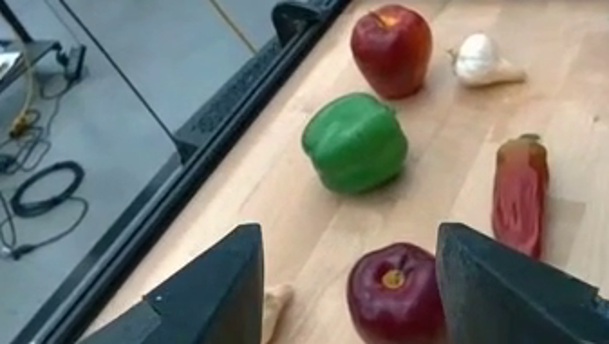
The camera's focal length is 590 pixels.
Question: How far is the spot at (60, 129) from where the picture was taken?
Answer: 2594 millimetres

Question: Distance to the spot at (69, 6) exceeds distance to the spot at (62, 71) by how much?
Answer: 644 millimetres

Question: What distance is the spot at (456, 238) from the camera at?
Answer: 99 millimetres

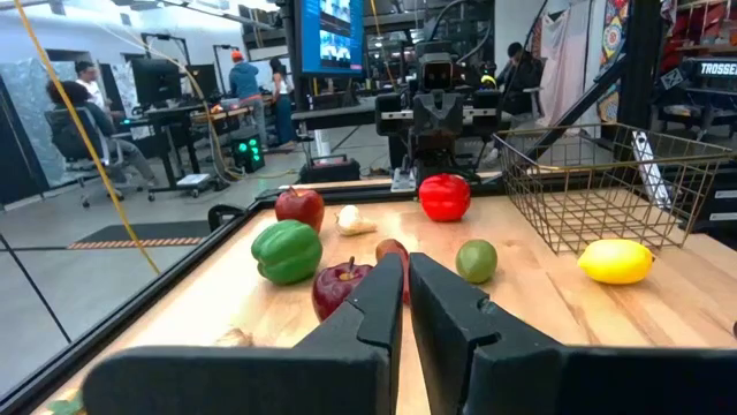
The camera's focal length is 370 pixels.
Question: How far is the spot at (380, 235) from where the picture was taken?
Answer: 625 millimetres

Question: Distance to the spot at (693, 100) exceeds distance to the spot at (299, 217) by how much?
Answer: 2706 millimetres

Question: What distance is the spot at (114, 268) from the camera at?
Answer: 2562 millimetres

